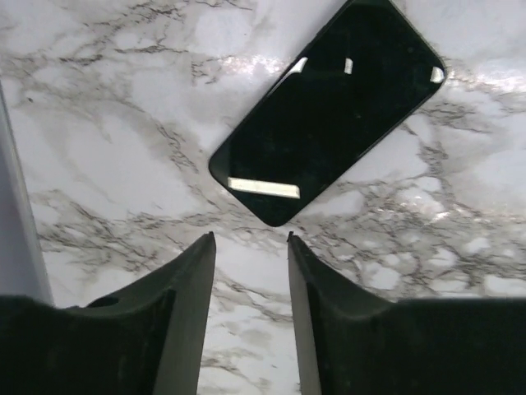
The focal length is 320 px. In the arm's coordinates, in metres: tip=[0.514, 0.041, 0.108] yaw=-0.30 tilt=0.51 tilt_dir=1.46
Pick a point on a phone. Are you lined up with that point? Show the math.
Phone: at (329, 111)
Where the gripper would land: (268, 187)
Error right in the image ≈ 0.038 m
Error up in the image ≈ 0.050 m
Image right, in the arm's axes = (cos(yaw), sin(yaw)) = (cos(-0.30), sin(-0.30)) = (0.955, -0.296)
Image up, in the arm's axes = (-sin(yaw), cos(yaw)) = (0.296, 0.955)
Move = error right * image right + error up * image up = 0.038 * (0.955, -0.296) + 0.050 * (0.296, 0.955) = (0.051, 0.037) m
New position = tip + move = (0.514, 0.041) + (0.051, 0.037) = (0.565, 0.078) m
Length of the move = sqrt(0.051^2 + 0.037^2) = 0.063 m
Lined up (within 0.02 m)? 0.063 >= 0.02, so no
